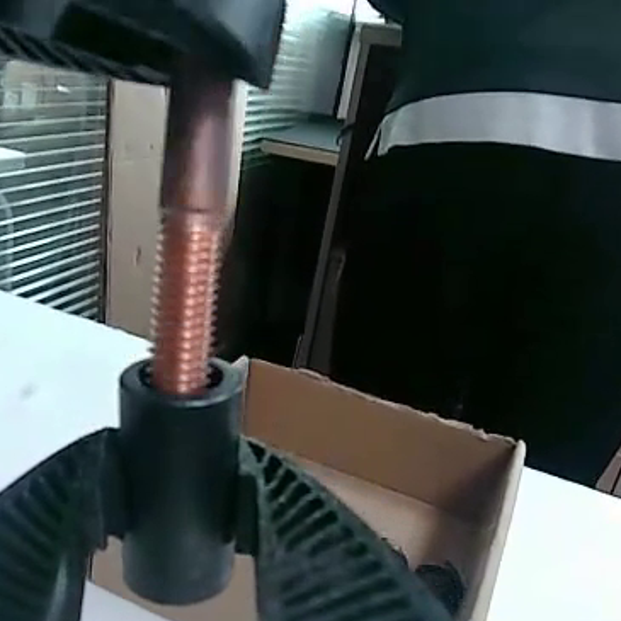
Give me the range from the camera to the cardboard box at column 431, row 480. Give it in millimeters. 403 millimeters
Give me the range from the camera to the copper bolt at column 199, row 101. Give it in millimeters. 116 millimeters
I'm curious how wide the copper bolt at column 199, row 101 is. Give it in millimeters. 10 millimeters
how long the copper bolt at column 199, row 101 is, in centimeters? 5.2 centimeters
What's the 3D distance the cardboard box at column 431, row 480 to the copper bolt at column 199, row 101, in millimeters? 330 millimeters
